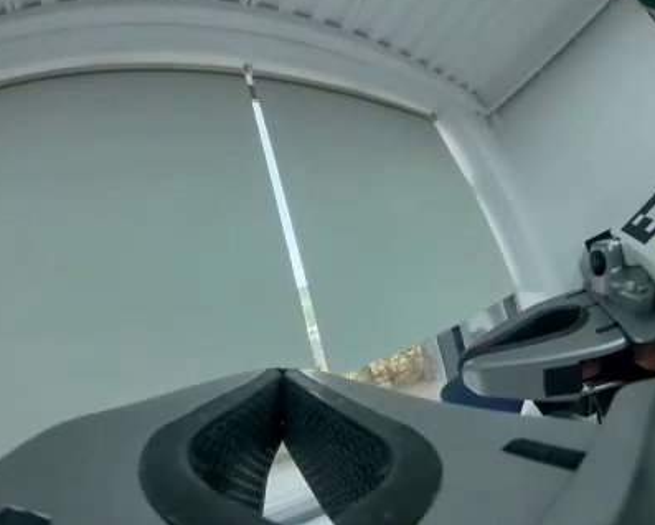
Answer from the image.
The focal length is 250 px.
The distance from the camera to the spot at pixel (119, 122) exceeds that to the spot at pixel (51, 218) by 25.5 cm.
Along the camera's viewing axis, the spot at pixel (124, 208) is 77.5 cm out.
Comparing the spot at pixel (314, 174) with the spot at pixel (164, 218), the nearer to the camera is the spot at pixel (164, 218).
The spot at pixel (492, 263) has a depth from the camera of 194.8 cm.
Judging by eye, the spot at pixel (500, 154) is 260.4 cm from the camera.
